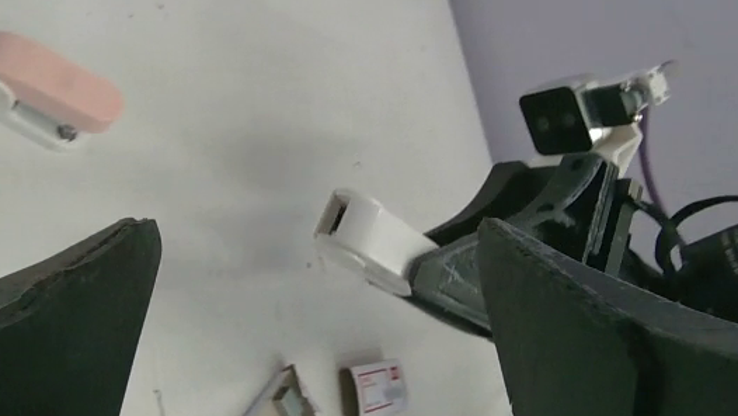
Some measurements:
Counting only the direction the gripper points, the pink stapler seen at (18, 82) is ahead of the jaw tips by 9.0 cm.
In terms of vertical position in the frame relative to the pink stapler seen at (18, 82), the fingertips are further down.
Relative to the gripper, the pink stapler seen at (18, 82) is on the left.
